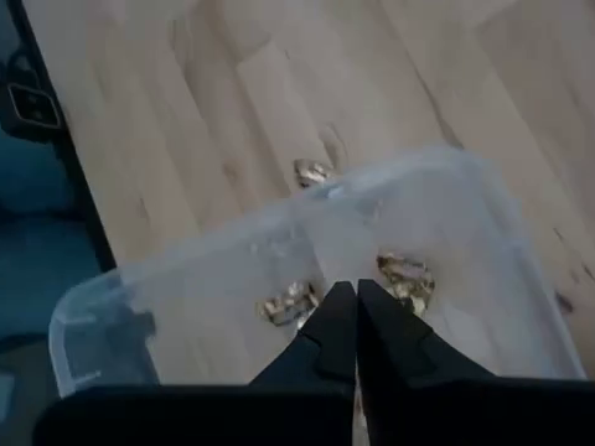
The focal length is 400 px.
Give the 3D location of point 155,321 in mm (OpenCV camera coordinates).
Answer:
(-136, 95, 388)

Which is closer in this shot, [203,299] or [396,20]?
[396,20]

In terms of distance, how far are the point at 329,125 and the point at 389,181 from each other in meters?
0.07

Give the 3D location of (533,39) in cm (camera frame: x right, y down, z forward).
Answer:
(16.8, -13.1, 28.0)

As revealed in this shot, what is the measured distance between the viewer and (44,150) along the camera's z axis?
76.0 cm

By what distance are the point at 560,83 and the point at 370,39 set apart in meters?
0.14

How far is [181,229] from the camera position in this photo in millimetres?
380

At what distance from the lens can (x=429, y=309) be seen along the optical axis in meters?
0.30

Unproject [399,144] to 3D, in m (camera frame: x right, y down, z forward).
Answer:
(0.080, -0.061, 0.312)

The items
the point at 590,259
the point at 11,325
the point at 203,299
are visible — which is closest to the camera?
the point at 590,259

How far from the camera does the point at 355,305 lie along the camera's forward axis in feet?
0.28

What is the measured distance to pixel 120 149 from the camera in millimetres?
409

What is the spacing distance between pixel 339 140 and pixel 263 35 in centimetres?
12.1

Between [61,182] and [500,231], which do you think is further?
[61,182]

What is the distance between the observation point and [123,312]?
0.40 metres

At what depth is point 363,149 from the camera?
322 millimetres

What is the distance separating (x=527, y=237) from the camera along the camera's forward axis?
278mm

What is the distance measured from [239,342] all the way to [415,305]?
15.9cm

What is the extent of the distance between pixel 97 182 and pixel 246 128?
0.18 m

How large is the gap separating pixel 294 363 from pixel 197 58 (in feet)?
1.23

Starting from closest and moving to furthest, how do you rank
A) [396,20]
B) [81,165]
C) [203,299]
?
1. [396,20]
2. [203,299]
3. [81,165]

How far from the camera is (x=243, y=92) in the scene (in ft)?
1.19
